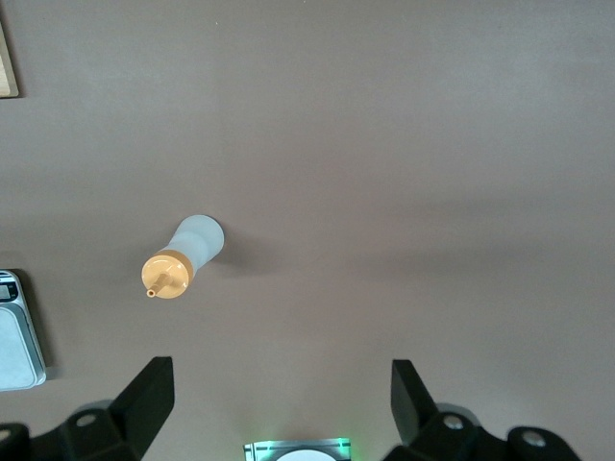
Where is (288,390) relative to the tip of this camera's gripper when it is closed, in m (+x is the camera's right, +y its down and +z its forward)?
(-0.026, 0.217, 0.484)

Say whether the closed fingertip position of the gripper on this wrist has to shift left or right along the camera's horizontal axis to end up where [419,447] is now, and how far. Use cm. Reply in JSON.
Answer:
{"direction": "right", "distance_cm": 3.8}

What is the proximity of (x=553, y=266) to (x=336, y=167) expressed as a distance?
38.6 cm

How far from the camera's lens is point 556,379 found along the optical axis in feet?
2.138

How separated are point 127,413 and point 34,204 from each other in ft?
1.870

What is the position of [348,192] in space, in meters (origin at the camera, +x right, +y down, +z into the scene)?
(0.057, -0.058, 0.552)

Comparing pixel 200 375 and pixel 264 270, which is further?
pixel 200 375

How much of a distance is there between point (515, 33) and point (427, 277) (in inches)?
14.36

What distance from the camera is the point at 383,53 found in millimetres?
500

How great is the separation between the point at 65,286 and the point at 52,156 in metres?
0.205

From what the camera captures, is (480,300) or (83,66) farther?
(480,300)

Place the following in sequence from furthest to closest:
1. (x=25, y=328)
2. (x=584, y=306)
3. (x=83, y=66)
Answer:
(x=584, y=306)
(x=25, y=328)
(x=83, y=66)

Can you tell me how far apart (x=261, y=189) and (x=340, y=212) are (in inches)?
4.81

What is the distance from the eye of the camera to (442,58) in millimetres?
503

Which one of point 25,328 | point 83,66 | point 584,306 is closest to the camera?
point 83,66

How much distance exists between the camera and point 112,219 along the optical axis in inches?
21.93

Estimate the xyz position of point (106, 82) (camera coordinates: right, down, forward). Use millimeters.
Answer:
(-279, -205, 504)

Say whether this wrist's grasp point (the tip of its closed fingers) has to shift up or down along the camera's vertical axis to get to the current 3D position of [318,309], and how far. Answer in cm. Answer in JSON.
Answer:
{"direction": "down", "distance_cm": 6.7}

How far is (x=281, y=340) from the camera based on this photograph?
619mm

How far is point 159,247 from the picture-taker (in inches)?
22.45

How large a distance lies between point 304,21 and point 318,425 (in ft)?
2.152

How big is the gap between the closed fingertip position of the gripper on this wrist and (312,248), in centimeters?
41.3

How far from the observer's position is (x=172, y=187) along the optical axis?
54.6cm

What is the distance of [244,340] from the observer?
24.34 inches

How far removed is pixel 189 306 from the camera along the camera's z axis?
59.9 centimetres

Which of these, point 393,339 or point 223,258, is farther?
point 393,339

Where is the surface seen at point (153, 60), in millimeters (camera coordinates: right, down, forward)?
(-211, -231, 498)
